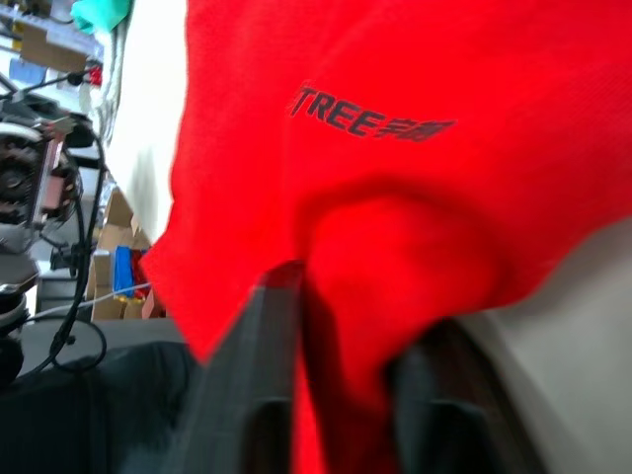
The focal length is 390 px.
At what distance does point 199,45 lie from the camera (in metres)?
0.162

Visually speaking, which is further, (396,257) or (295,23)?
(295,23)

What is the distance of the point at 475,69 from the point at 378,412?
0.210 feet

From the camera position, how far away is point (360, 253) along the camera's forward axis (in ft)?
0.241

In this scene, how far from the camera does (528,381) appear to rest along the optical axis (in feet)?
0.228

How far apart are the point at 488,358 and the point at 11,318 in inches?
17.99

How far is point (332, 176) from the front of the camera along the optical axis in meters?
0.083

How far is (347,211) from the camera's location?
0.267 ft

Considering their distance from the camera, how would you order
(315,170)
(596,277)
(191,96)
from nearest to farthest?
(596,277)
(315,170)
(191,96)

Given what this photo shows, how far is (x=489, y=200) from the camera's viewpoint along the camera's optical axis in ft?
0.201

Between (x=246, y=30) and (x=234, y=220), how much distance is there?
0.225ft

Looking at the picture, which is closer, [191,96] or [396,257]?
[396,257]

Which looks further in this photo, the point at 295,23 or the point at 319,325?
the point at 295,23

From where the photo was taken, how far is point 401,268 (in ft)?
0.222

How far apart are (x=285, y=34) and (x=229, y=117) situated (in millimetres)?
36

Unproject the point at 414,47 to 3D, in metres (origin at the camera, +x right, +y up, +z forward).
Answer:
(0.019, 0.037, 0.076)

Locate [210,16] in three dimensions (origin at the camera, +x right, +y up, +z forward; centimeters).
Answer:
(-4.4, 9.0, 15.8)

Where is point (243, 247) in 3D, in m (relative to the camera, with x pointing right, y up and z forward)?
(-0.024, -0.004, 0.127)

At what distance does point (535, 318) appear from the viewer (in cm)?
6.5

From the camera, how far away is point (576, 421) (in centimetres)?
6.5

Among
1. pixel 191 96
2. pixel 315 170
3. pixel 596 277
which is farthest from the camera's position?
pixel 191 96

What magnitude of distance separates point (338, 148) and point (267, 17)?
7.2cm
